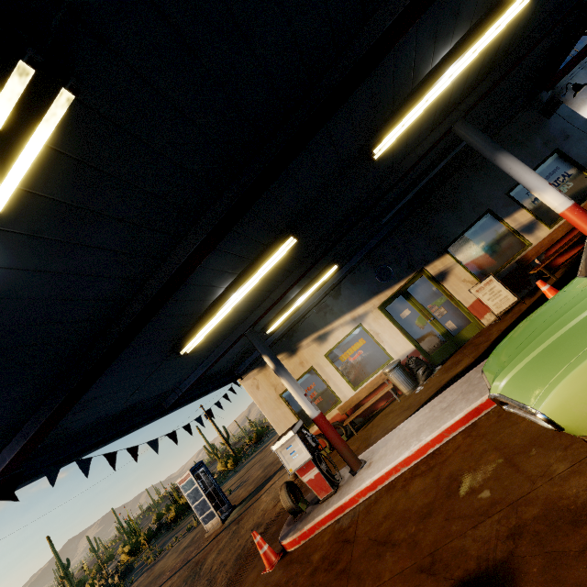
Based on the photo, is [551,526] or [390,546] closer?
[551,526]

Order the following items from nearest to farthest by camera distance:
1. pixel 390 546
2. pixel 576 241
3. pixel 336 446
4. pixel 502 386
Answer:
1. pixel 502 386
2. pixel 390 546
3. pixel 336 446
4. pixel 576 241

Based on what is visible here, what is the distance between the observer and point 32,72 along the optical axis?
4.26 feet

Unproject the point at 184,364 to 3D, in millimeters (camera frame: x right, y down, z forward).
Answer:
(-2427, 1587, 6555)

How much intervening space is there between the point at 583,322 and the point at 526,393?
902 millimetres

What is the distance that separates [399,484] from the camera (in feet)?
16.4

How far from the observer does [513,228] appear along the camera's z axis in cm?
862

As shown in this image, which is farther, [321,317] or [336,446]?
[321,317]

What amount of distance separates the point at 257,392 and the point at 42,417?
785 centimetres

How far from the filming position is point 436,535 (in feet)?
11.4

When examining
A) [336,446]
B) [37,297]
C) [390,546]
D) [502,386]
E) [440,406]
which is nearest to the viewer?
[37,297]

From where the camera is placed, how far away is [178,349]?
528 cm

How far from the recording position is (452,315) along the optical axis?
9180 millimetres

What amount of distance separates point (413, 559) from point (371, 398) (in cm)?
649

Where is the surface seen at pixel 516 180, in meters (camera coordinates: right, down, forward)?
(4.16, -2.11, 5.47)

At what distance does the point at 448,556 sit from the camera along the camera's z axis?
3.10m

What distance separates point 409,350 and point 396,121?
7156 millimetres

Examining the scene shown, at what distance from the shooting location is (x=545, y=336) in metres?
3.21

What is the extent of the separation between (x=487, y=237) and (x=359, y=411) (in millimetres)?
6649

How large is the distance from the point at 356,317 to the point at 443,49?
7395mm

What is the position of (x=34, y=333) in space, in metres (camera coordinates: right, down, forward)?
(-2.46, 0.38, 2.79)

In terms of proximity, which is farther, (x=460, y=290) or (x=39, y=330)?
(x=460, y=290)

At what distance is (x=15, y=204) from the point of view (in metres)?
1.85
